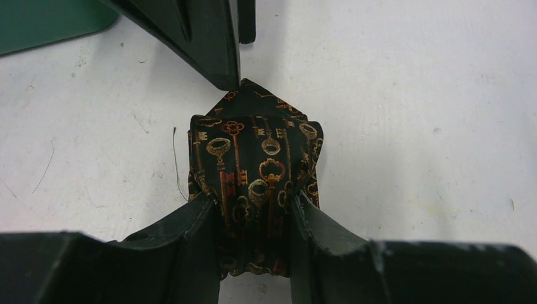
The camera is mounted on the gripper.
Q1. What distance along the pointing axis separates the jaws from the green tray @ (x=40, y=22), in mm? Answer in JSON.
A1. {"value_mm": 128}

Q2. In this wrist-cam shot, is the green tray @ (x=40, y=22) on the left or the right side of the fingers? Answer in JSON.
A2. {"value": "left"}

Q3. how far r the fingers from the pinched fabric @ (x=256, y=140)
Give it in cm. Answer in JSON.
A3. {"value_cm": 3.8}

